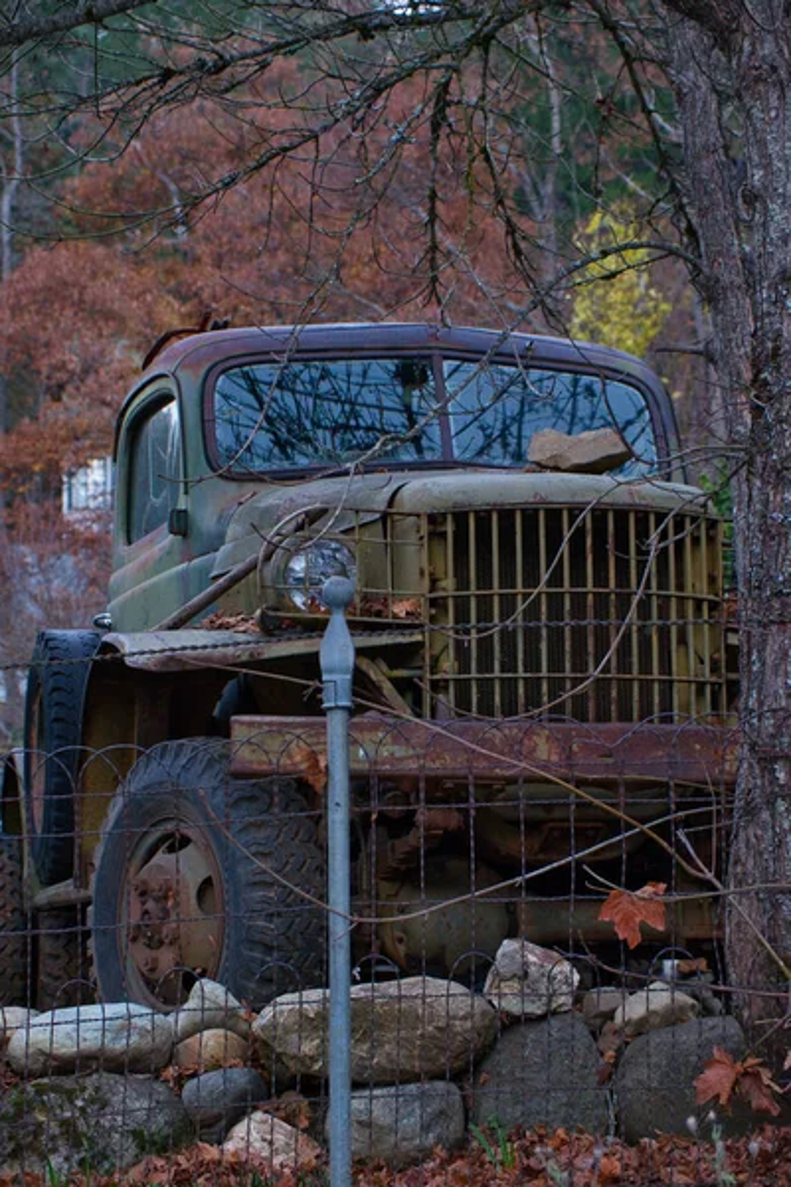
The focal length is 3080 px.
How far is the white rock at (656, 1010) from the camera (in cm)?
865.0
